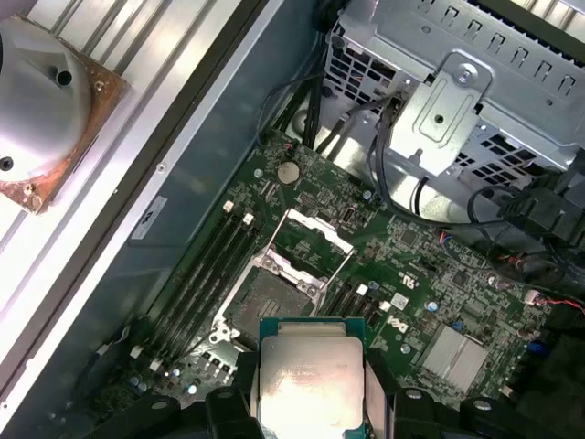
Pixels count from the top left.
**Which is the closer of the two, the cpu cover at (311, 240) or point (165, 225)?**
point (165, 225)

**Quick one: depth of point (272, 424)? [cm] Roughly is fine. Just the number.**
15

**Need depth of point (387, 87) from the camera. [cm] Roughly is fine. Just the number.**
29

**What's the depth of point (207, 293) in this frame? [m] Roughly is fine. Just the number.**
0.32

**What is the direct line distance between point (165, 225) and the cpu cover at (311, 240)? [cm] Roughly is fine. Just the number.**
13

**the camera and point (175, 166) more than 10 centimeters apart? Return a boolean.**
true

